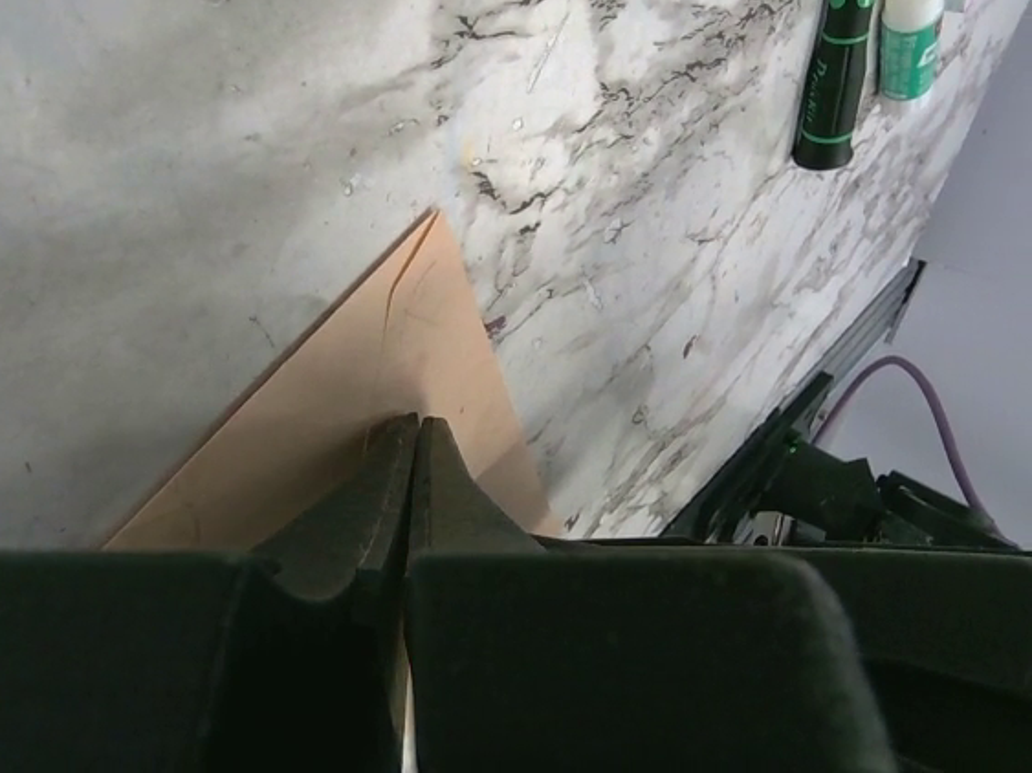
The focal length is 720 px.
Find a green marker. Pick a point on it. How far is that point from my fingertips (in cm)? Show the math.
Where the fingertips would meet: pixel (418, 433), depth ≈ 14.9 cm
Green marker: pixel (834, 81), depth ≈ 23.2 cm
Forward = object depth - fingertip depth = 23.2 - 14.9 = 8.3 cm
Right of the fingertips ≈ 13.2 cm
Down from the fingertips ≈ -10.4 cm
Distance = √(forward² + right² + down²) = √(8.3² + 13.2² + (-10.4)²) = 18.7 cm
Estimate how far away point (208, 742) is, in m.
0.03
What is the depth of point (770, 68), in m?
0.21
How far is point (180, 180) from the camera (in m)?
0.09
